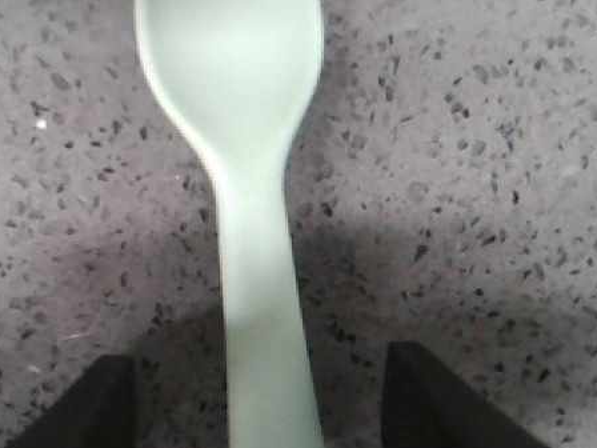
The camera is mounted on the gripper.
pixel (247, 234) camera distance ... 12 cm
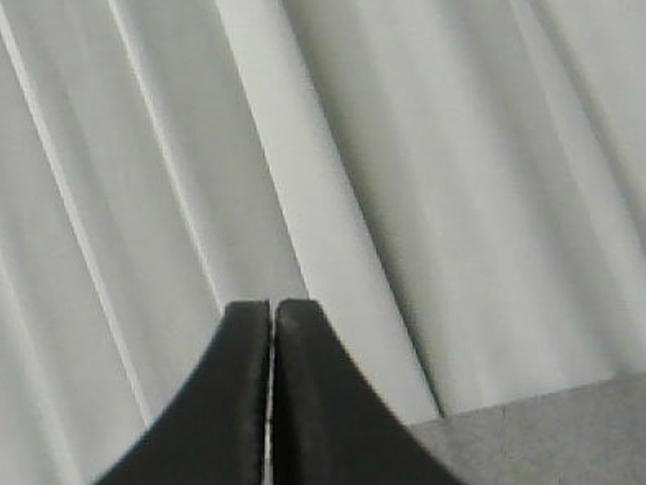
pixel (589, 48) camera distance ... 73 cm
